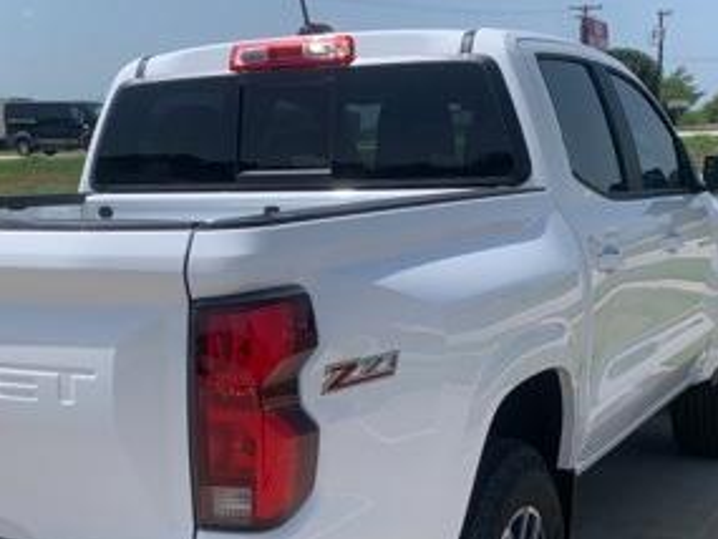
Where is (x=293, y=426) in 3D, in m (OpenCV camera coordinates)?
(-0.13, 0.30, 2.57)

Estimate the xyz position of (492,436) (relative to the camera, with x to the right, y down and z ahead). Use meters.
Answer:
(0.36, 0.45, 3.68)

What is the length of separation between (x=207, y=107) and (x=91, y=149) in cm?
55

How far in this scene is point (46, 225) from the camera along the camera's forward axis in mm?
2722

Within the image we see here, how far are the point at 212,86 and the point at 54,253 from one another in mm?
2347

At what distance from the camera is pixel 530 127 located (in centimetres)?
432

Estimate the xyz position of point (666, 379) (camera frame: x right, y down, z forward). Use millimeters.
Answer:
(1230, 448, 5578)

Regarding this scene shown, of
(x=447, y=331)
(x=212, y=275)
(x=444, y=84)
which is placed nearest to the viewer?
(x=212, y=275)

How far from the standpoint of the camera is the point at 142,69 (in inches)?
202

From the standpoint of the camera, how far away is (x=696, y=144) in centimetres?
4341

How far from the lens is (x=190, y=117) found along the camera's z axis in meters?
4.91

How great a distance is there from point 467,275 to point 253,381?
0.96 metres

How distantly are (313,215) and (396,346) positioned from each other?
13.9 inches

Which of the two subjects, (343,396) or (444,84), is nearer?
(343,396)

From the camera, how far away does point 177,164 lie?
16.2ft

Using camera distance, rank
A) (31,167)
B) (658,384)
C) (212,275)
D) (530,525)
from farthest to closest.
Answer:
(31,167)
(658,384)
(530,525)
(212,275)

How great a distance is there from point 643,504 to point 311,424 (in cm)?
386

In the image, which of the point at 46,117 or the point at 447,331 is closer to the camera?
the point at 447,331

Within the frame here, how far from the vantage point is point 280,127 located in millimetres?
4723

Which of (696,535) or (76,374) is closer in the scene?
(76,374)

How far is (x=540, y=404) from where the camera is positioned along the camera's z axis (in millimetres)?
4005

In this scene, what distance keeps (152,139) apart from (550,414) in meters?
1.88

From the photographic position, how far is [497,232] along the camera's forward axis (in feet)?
12.3
